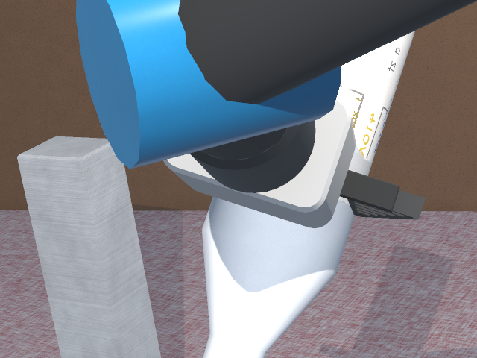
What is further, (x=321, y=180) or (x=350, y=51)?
(x=321, y=180)

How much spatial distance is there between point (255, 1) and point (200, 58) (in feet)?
0.10

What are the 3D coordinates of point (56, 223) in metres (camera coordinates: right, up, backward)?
(-0.318, -0.077, -2.136)

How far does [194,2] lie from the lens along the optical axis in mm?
330

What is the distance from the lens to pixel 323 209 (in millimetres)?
510

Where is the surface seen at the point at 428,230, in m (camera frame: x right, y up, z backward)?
(0.525, -0.143, -3.392)

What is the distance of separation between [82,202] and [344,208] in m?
1.48

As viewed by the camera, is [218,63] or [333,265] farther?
[333,265]

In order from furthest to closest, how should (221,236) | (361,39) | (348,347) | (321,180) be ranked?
(348,347)
(221,236)
(321,180)
(361,39)

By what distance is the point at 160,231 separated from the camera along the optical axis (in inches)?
145.99

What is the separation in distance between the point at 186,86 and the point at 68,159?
175.1cm

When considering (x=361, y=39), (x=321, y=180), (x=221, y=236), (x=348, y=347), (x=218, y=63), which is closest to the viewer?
(x=361, y=39)

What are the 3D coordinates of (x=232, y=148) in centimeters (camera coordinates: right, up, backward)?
(-0.2, 1.0, -40.9)

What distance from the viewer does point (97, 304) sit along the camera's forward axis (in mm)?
2152

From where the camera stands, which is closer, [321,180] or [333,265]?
[321,180]

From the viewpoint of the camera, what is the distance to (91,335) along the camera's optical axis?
7.180 feet

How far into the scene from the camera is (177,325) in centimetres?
305.9

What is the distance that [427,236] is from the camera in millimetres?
3353

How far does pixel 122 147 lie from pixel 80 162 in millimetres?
1707

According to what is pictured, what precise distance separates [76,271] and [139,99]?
1.85m

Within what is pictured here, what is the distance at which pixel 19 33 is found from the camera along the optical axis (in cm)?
385.4

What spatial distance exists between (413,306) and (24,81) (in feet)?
5.21

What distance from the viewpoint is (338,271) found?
10.581 ft
